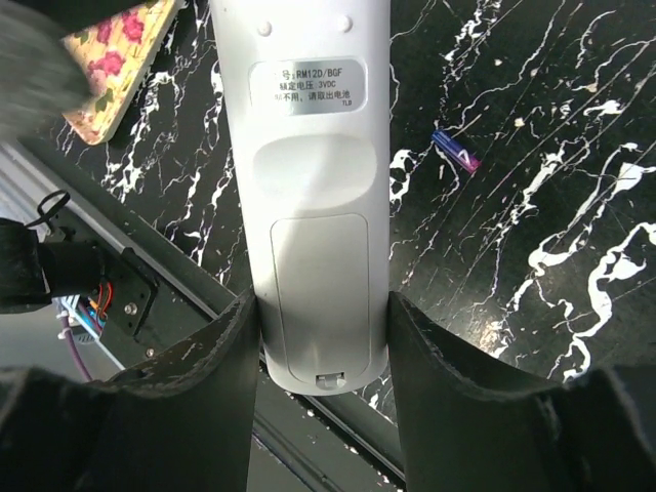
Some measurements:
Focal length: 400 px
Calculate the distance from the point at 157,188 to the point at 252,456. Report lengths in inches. approximately 11.9 in
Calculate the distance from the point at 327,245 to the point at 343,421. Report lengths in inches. approximately 11.6 in
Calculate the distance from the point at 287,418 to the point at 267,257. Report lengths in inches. approximately 12.2 in
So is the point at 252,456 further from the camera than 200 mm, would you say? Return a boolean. true
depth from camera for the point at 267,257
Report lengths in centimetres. approximately 11.8 cm
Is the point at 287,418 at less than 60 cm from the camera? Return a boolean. true
